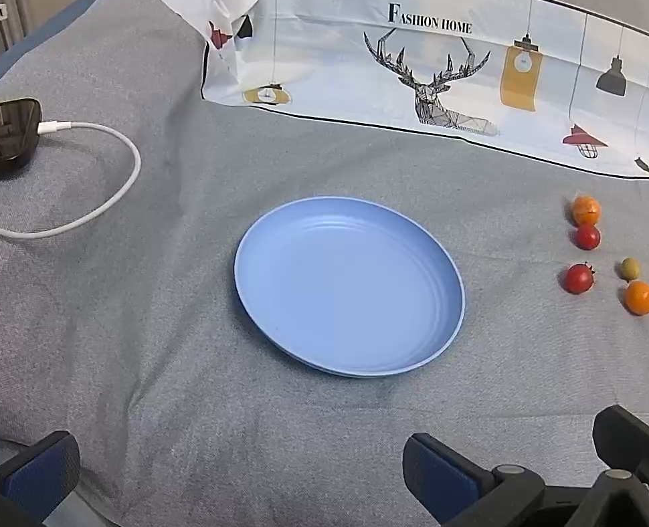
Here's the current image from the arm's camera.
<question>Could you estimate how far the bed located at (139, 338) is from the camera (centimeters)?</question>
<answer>The camera is 36 centimeters from the bed located at (139, 338).</answer>
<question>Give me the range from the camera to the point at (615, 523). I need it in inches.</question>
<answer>Around 3 inches.</answer>
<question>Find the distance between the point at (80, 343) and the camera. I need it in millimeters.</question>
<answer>Estimated at 288 millimeters.</answer>
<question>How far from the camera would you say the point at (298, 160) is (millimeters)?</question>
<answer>It's about 555 millimeters away.</answer>
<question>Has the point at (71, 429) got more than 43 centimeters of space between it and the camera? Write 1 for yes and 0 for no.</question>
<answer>0</answer>
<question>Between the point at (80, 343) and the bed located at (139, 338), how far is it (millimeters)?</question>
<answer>I get 71 millimeters.</answer>
